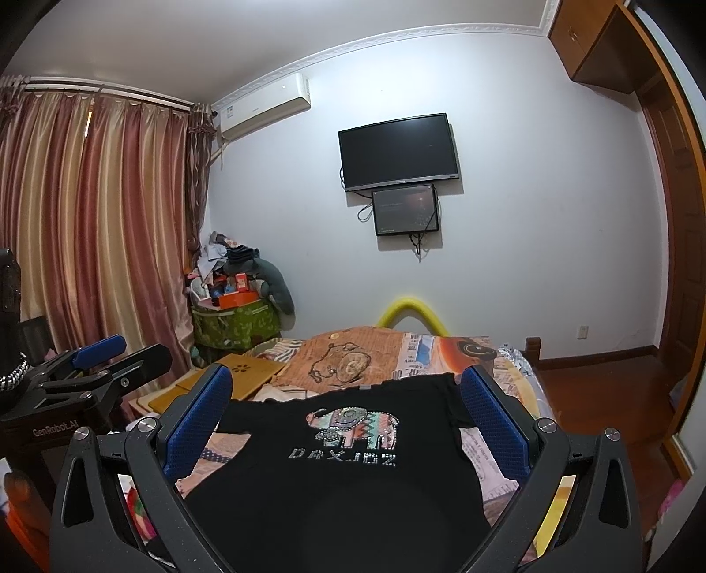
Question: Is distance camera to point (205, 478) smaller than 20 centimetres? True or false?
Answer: False.

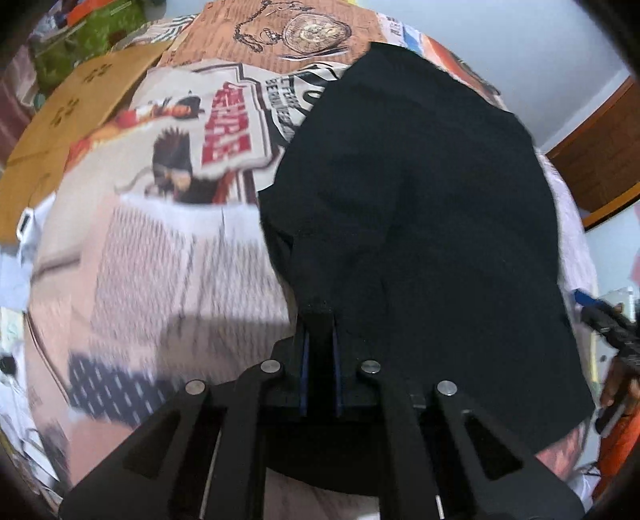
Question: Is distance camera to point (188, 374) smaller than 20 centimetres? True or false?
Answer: True.

